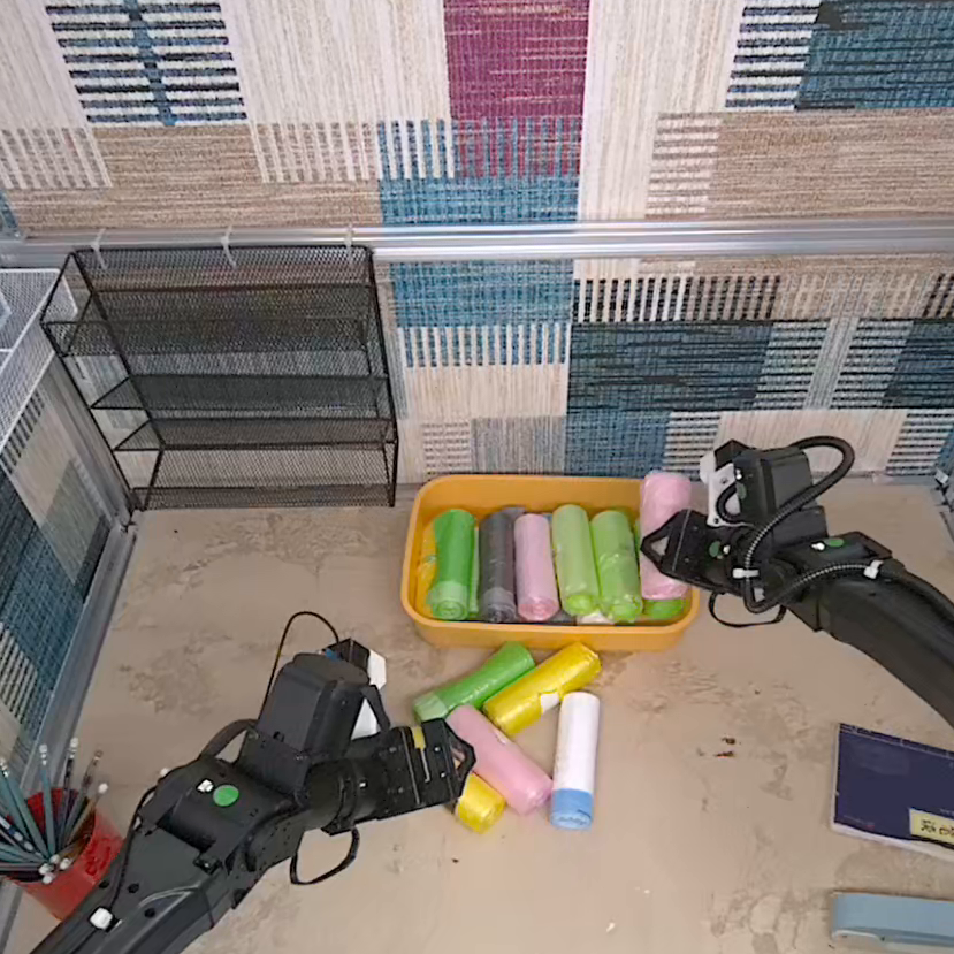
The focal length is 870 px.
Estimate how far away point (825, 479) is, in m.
0.742
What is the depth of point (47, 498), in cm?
108.8
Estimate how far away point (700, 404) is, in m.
1.174
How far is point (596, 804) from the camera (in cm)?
92.8
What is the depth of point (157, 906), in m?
0.488
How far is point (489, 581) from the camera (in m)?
1.044
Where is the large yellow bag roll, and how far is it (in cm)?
(425, 536), 111.3 cm
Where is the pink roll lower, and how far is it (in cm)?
(536, 579), 103.7 cm
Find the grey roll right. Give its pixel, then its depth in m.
(498, 527), 1.079 m
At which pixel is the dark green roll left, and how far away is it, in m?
(455, 529), 1.087 m
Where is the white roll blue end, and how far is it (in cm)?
(572, 810), 89.6 cm
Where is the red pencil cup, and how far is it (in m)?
(37, 838), 0.826 m
